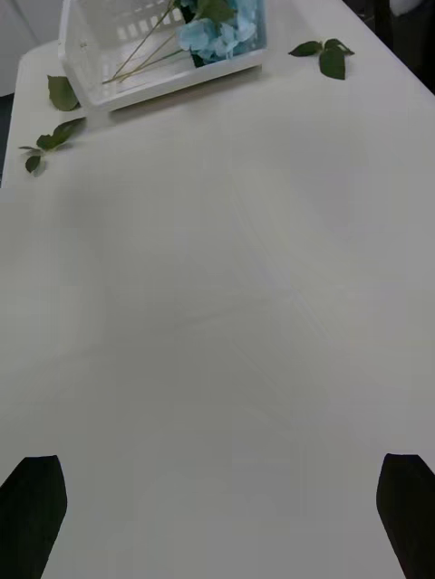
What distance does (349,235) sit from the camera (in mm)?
439

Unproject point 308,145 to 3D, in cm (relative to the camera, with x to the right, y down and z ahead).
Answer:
(14.3, -21.8, 53.0)

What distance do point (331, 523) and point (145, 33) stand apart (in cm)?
93.5

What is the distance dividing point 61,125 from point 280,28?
1.559ft

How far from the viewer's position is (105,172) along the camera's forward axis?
1.967ft

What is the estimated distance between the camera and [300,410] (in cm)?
35.3

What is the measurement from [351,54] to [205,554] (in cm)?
75.7

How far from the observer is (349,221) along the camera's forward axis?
449mm

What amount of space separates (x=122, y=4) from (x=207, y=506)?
0.91m

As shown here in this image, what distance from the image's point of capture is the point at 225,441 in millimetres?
354

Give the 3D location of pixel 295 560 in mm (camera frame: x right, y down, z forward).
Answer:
(70, 228, 297)

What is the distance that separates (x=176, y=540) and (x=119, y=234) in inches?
15.13

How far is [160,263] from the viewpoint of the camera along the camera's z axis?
479mm

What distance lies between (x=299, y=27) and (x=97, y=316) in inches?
26.62

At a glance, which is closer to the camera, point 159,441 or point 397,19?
point 159,441

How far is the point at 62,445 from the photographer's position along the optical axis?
15.25 inches

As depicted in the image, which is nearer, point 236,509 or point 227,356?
point 236,509

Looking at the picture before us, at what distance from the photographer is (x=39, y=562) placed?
84 mm

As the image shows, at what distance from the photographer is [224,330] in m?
0.41

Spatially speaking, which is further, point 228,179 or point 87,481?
point 228,179

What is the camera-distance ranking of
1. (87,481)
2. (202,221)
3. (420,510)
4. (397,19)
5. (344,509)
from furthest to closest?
(397,19) > (202,221) > (87,481) > (344,509) > (420,510)

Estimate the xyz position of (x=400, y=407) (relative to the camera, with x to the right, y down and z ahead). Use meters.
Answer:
(0.178, 0.111, 0.336)

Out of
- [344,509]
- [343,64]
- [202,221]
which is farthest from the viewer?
[343,64]
